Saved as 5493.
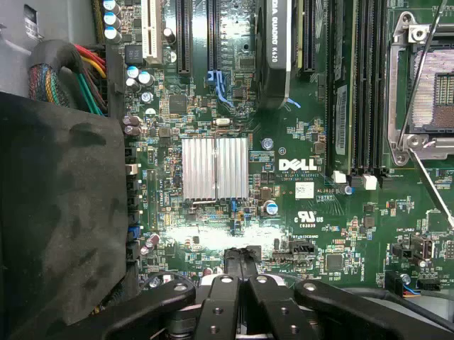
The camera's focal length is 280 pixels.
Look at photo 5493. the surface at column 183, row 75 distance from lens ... 25.1 cm
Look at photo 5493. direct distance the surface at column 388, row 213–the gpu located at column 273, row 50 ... 17.8 cm
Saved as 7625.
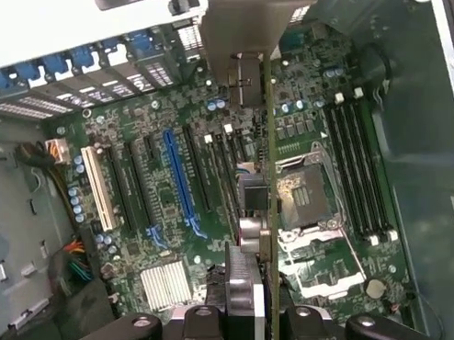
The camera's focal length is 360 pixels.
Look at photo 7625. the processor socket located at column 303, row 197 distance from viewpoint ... 37.2 cm
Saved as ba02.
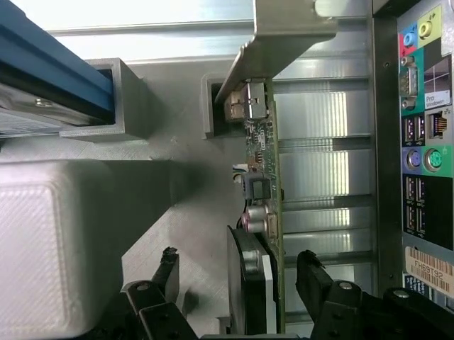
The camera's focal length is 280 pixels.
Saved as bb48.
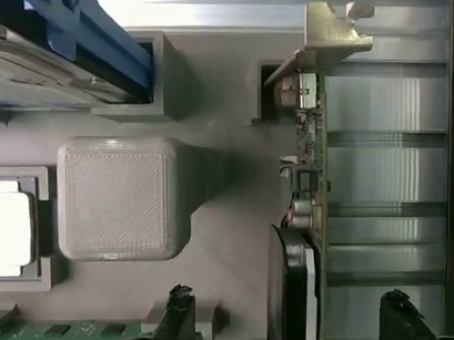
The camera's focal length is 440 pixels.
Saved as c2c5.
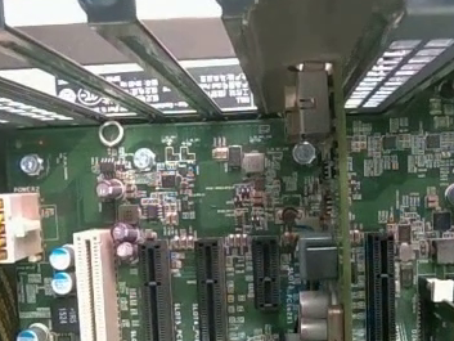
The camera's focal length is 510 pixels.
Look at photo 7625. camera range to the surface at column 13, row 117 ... 32.1 cm
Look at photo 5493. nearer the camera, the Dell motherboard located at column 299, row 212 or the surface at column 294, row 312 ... The surface at column 294, row 312
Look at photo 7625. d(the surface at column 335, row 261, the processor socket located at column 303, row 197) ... 7.5 cm
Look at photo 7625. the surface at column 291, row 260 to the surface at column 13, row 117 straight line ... 29.5 cm
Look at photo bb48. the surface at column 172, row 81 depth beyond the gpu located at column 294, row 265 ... 5.5 cm
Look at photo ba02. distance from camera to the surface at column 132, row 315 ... 8.8 cm
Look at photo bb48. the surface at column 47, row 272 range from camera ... 23.5 cm
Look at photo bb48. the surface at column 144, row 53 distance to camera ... 19.5 cm
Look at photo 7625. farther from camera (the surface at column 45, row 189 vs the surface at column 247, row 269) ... The surface at column 45, row 189
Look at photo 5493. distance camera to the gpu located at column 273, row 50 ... 18.6 cm
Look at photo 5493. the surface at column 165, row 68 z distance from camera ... 25.2 cm
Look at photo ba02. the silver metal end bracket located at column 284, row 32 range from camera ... 6.0 cm
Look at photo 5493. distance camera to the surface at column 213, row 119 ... 25.2 cm
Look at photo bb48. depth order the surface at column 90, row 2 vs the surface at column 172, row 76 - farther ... The surface at column 172, row 76
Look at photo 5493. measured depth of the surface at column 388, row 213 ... 25.1 cm
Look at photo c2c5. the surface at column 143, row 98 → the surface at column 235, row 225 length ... 6.0 cm
